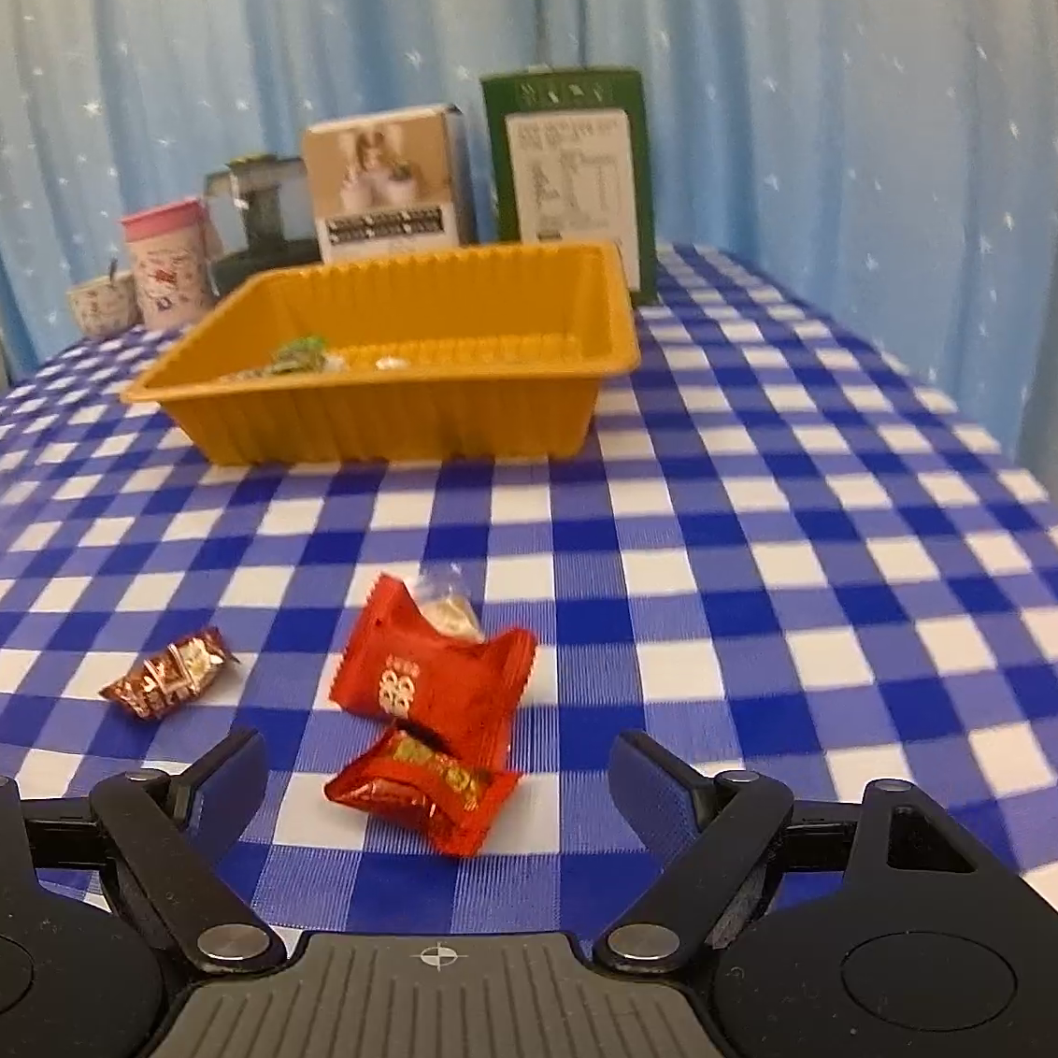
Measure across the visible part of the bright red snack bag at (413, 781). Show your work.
Physical size ~ 4.2 cm
Edge pixels: (359, 756), (494, 819)
Apparent size = sqrt((494 - 359)**2 + (819 - 756)**2) = 149 px
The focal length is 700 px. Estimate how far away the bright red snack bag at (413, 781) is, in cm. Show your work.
Depth = focal length * physical size / apparent size = 700 * 4.2 / 149 = 19.7 cm
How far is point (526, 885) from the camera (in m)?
0.172
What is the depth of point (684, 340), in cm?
45.5
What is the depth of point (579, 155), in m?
0.462
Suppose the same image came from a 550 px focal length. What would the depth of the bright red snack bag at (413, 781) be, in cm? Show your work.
Depth = focal length * physical size / apparent size = 550 * 4.2 / 149 = 15.5 cm
